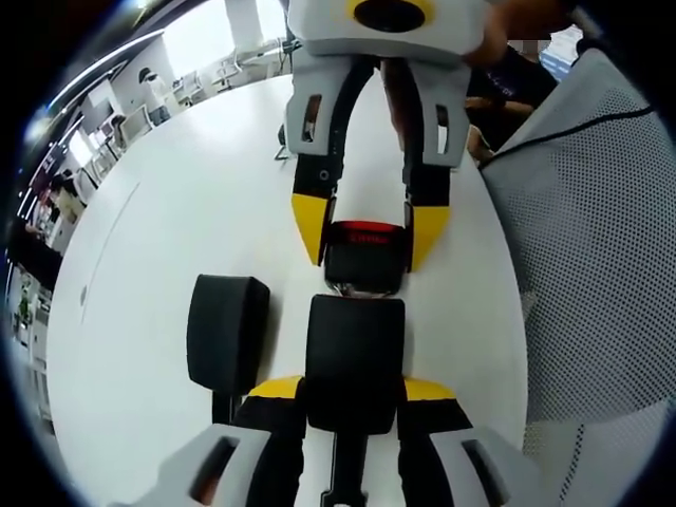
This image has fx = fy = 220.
Measured from the camera, the closer of the spot at pixel (491, 346) and the spot at pixel (379, 456) is the spot at pixel (379, 456).
The estimated depth of the spot at pixel (173, 379) from the camera is 5 inches.
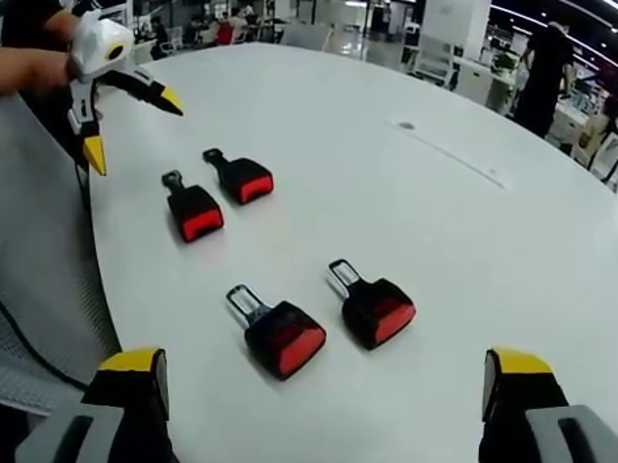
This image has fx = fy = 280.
Measured from the camera, the closer of the spot at pixel (366, 17) and the spot at pixel (222, 405) is the spot at pixel (222, 405).
The estimated depth of the spot at pixel (204, 17) from the camera is 137 inches.
